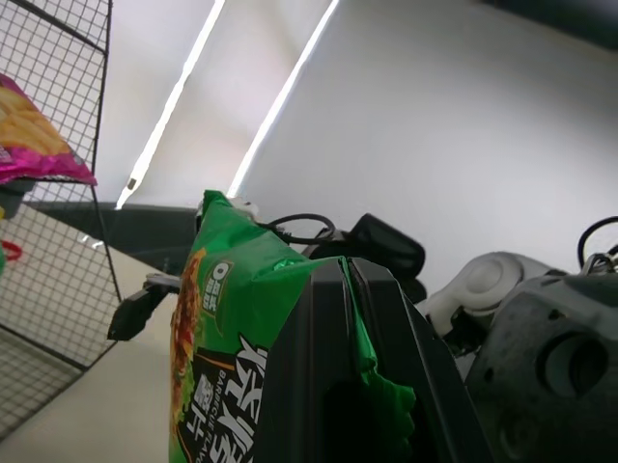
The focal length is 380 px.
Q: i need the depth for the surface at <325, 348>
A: 0.065 metres
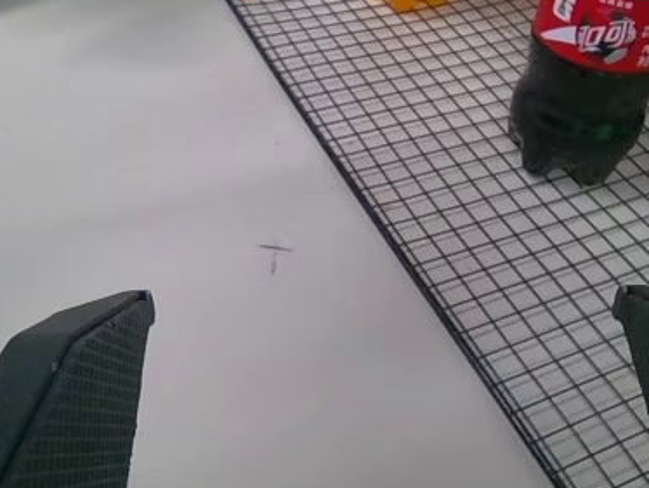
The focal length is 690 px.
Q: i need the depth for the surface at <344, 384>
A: 0.254 metres
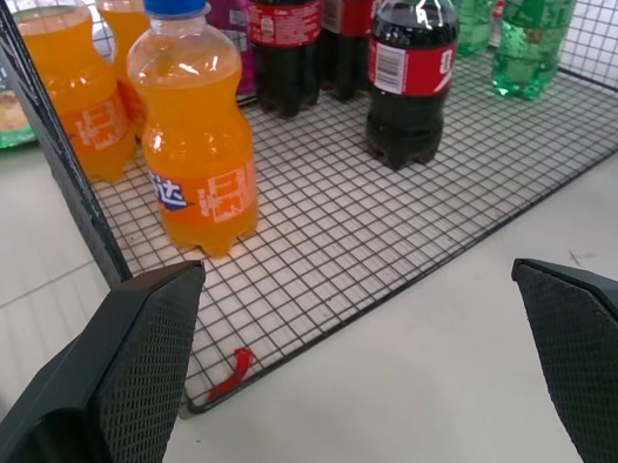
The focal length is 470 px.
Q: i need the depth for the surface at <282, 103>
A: 0.412 metres
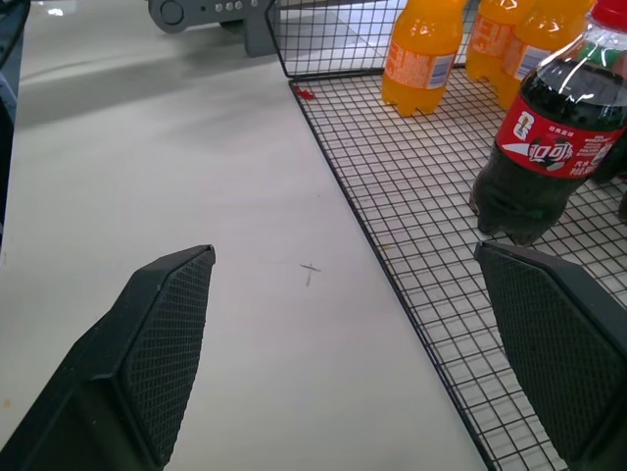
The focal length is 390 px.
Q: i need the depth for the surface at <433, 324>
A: 0.238 metres
